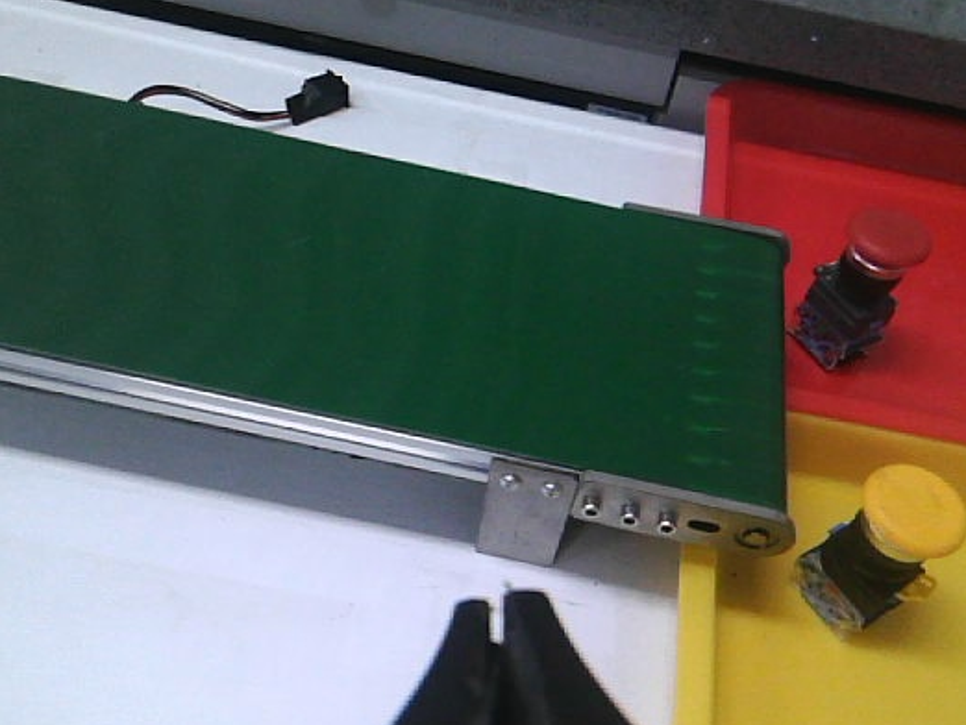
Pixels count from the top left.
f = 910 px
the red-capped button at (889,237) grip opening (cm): 3.7
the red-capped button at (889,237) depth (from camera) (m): 0.414
